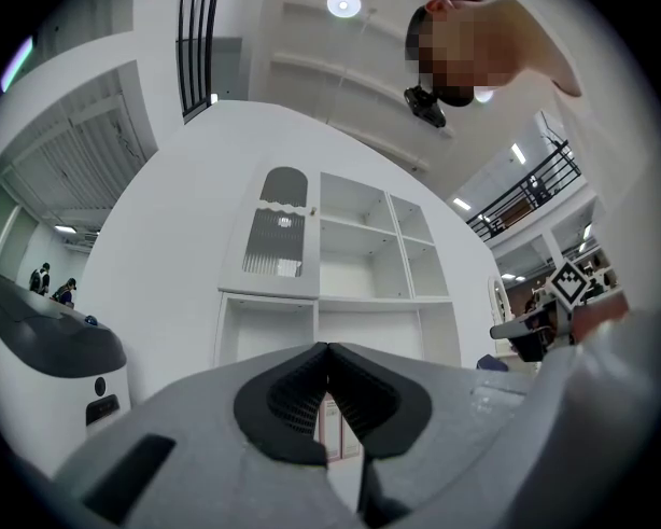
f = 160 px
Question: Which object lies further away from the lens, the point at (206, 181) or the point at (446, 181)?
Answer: The point at (446, 181)

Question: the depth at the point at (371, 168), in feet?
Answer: Roughly 5 ft

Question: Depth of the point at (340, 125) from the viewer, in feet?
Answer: Roughly 12 ft

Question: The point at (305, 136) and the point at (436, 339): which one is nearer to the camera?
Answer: The point at (436, 339)

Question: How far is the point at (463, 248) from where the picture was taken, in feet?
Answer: Roughly 5 ft

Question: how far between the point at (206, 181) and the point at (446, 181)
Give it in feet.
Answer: Roughly 19 ft

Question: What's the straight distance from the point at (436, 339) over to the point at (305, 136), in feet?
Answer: Roughly 7 ft

